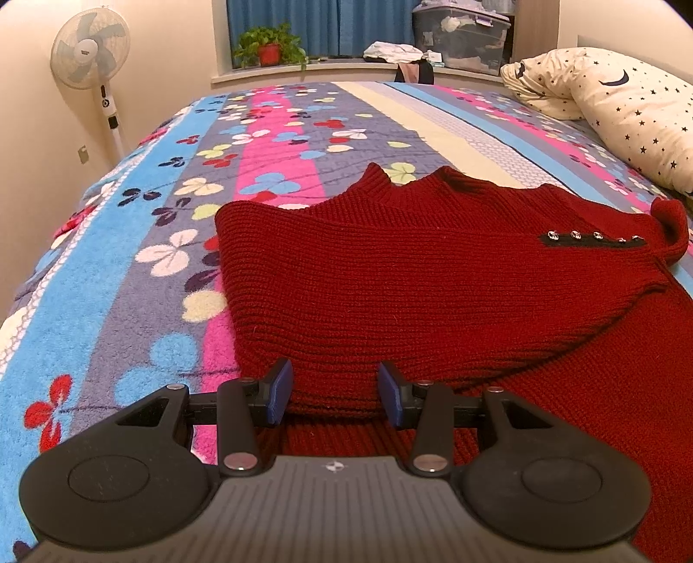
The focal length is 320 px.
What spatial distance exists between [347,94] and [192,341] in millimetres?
992

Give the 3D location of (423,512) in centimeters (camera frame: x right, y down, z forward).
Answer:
(1.5, 3.9, 4.6)

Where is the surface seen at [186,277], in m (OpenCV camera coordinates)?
(-0.136, -0.011, 0.267)

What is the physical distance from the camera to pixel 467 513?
4.4 centimetres

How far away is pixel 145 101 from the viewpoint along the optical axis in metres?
1.352

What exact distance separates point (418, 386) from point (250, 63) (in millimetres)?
2200

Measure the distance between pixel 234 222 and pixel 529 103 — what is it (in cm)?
149.8

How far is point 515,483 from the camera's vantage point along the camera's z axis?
0.157ft

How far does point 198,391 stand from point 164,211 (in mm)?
275

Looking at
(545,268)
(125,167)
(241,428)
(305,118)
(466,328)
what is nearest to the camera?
(241,428)

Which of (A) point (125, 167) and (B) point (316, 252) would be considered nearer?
(B) point (316, 252)

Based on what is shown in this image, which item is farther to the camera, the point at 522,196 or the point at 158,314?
the point at 522,196

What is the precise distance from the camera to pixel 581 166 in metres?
0.563

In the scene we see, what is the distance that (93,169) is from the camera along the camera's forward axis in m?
1.374

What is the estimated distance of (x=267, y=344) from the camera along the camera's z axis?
172 millimetres

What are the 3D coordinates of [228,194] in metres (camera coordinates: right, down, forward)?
(-0.142, -0.122, 0.387)

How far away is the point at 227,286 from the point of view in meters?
0.210

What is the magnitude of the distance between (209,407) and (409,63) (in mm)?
2057

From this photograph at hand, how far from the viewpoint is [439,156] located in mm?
484

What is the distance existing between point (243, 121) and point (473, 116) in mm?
638

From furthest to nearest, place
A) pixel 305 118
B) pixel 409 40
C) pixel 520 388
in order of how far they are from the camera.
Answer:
pixel 409 40
pixel 305 118
pixel 520 388

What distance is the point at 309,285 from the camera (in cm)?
21.0
